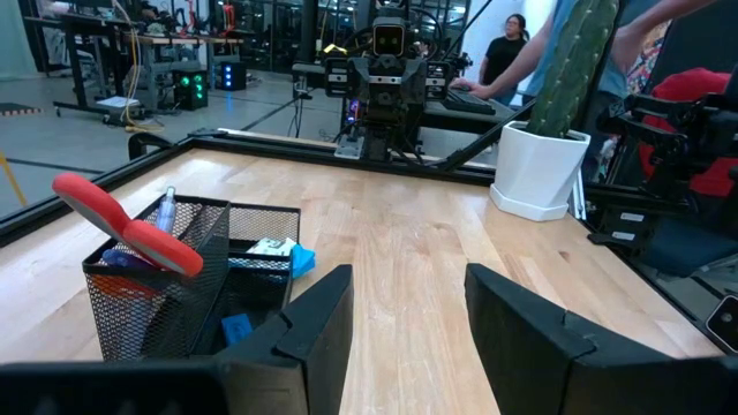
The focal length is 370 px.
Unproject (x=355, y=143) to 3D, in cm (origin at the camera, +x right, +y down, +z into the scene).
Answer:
(-3.6, -15.0, 82.5)

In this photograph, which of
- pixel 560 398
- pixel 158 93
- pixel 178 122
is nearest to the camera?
pixel 560 398

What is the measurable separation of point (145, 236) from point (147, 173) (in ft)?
1.622

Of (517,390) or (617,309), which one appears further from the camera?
(617,309)

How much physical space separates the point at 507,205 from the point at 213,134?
1.951ft

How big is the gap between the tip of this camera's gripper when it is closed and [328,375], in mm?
43

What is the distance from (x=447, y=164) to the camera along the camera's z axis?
0.741 m

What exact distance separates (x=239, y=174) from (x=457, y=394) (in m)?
0.500

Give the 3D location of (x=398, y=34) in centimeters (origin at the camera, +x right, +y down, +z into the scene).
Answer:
(3.8, -25.5, 53.5)

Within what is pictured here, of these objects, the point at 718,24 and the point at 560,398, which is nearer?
the point at 560,398

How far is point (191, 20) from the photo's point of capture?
4.635 meters

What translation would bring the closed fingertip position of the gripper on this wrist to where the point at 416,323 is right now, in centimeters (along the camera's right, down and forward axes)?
(3.1, 8.4, 23.6)

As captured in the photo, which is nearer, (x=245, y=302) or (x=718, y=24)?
(x=245, y=302)

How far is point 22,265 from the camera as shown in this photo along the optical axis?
34.7cm

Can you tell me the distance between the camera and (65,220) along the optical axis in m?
0.426

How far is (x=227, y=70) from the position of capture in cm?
523.5

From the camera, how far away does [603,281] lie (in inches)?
17.87

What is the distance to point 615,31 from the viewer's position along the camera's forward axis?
1.859 feet

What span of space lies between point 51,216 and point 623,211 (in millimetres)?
937

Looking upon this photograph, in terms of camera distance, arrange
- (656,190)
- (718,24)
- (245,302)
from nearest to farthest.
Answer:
(245,302)
(656,190)
(718,24)

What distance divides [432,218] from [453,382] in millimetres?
306

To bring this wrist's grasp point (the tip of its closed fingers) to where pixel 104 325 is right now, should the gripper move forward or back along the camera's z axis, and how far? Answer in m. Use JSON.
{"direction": "forward", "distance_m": 0.084}

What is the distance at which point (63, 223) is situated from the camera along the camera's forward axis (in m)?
0.423

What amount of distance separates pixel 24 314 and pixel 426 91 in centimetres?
52.0

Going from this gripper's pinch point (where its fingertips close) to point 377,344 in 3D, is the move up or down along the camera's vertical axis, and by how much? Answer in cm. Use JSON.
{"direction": "down", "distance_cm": 9.3}

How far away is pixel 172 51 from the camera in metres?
4.615

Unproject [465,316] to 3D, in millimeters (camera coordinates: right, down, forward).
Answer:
(91, 102, 362)
